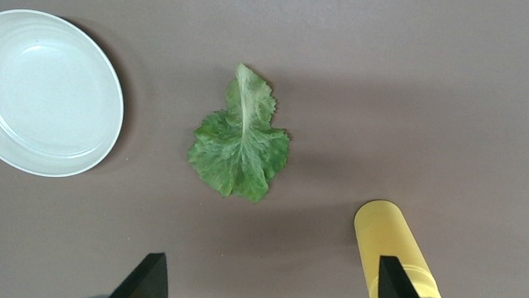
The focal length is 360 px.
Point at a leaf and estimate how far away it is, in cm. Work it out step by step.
Pixel: (237, 155)
Endpoints: (213, 187), (273, 97)
Size in the image = sqrt((273 - 213)^2 + (187 - 97)^2) = 108 px
Physical size ≈ 14.0 cm
Depth = focal length * physical size / size in the image = 360 * 14.0 / 108 = 46.7 cm
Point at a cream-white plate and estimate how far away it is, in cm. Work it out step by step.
Pixel: (61, 92)
Endpoints: (61, 20), (61, 175)
Size in the image = 175 - 20 = 155 px
Physical size ≈ 19.1 cm
Depth = focal length * physical size / size in the image = 360 * 19.1 / 155 = 44.4 cm
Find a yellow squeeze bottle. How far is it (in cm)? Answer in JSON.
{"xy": [384, 234], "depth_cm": 39.0}
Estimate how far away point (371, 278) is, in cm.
34.9
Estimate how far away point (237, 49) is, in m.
0.43
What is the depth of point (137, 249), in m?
0.50
